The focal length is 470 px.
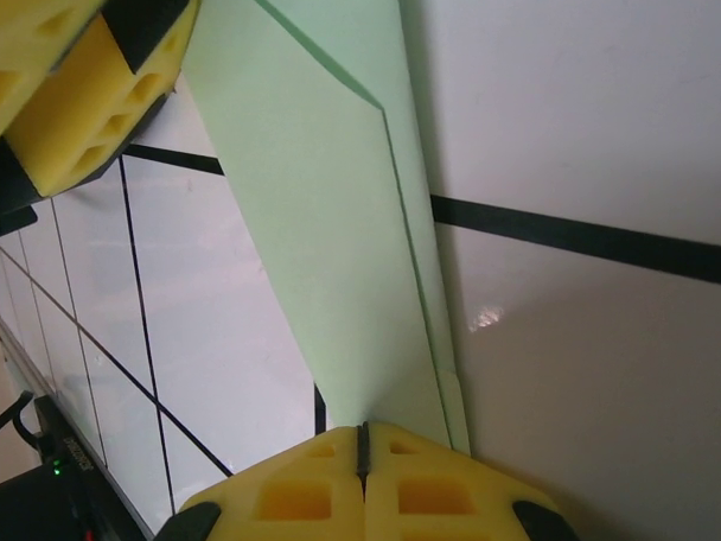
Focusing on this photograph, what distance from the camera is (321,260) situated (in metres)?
0.092

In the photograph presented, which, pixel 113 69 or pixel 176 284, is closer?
pixel 113 69

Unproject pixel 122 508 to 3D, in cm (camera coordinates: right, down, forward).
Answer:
(-14.3, 14.3, 27.4)

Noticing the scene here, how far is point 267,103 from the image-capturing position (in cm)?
9.1

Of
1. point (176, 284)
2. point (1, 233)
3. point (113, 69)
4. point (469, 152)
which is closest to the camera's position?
point (469, 152)

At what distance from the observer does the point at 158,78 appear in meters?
0.104

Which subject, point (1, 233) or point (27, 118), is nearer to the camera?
point (27, 118)

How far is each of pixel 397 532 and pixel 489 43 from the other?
0.063 m

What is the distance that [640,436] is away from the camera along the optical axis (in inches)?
2.31

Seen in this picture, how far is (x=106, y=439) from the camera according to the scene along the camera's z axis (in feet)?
0.881

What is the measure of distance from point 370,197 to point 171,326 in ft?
0.351

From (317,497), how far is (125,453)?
220 millimetres

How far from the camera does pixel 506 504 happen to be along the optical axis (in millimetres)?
61

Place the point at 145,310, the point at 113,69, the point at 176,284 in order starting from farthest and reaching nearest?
1. the point at 145,310
2. the point at 176,284
3. the point at 113,69

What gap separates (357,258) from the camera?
85 mm

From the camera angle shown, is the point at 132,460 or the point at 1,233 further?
the point at 132,460

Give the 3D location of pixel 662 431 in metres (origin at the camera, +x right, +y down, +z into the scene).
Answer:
(0.037, 0.020, 0.057)

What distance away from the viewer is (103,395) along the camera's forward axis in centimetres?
24.8

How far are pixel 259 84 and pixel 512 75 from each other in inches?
2.00

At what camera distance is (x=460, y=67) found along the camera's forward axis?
6.4cm

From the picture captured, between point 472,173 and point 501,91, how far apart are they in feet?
0.037

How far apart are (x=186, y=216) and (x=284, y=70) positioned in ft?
0.202

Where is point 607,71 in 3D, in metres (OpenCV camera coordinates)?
(0.028, -0.022, 0.053)
